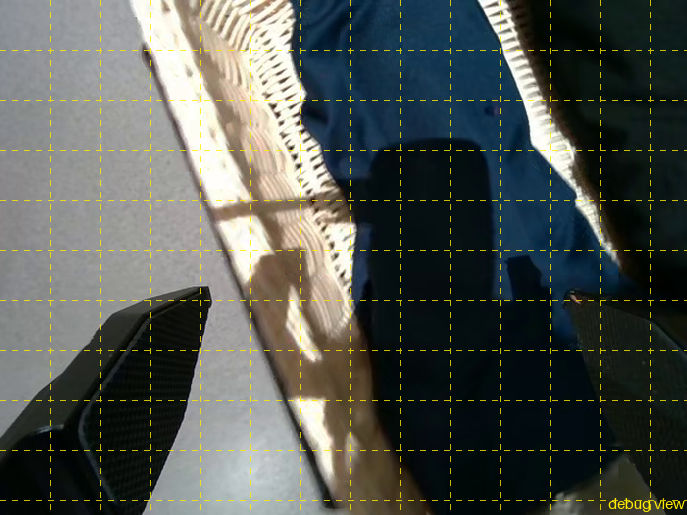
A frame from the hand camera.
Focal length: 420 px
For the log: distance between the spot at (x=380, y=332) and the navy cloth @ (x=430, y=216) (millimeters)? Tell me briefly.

About 57 millimeters.

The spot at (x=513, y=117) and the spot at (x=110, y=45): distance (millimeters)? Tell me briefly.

I'd say 655 millimeters.

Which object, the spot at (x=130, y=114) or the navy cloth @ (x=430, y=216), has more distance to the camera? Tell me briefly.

That's the spot at (x=130, y=114).

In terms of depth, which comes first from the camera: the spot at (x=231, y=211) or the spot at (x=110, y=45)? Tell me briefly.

Pretty sure it's the spot at (x=231, y=211).

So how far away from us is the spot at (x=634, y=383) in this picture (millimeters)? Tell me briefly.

The camera is 81 millimeters from the spot at (x=634, y=383).

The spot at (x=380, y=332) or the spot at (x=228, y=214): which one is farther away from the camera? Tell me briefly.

The spot at (x=380, y=332) is farther.

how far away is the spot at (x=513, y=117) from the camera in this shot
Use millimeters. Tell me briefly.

About 192 millimeters.

